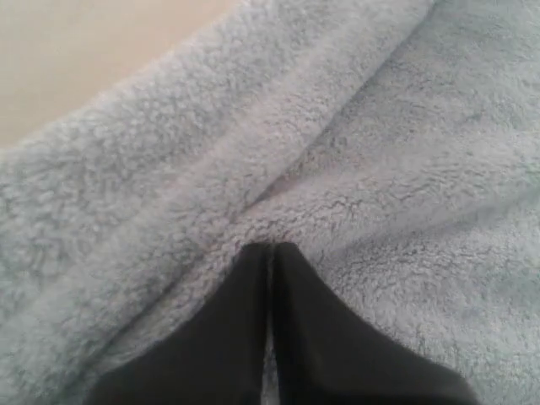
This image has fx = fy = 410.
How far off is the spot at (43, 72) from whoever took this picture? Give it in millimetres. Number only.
121
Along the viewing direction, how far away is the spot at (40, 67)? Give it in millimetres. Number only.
122
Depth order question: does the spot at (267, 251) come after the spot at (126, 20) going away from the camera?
No
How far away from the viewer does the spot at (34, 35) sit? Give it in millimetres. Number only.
124
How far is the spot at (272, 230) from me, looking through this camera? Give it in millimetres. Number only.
121
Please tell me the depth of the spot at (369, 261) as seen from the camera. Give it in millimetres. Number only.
127
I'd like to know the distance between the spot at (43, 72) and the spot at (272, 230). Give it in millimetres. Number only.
81
